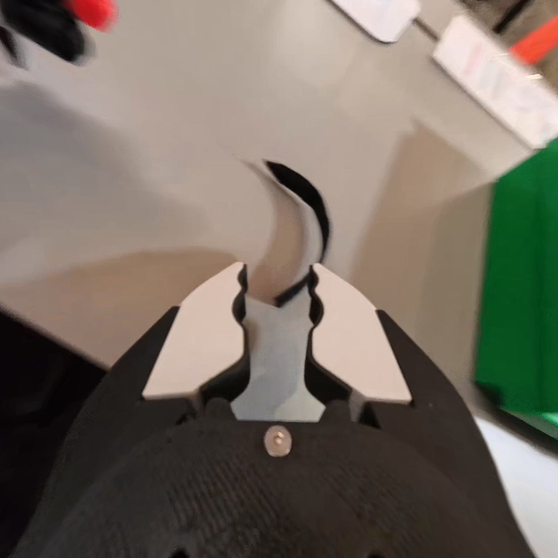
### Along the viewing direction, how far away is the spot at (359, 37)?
30.1 centimeters

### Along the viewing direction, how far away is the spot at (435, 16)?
38.4 centimeters

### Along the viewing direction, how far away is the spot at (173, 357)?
7.3 centimeters

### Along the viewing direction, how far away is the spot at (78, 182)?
15.5 centimeters

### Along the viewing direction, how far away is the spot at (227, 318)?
8.9 centimeters

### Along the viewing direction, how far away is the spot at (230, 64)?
22.2 centimeters

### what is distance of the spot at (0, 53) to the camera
16.1 centimeters

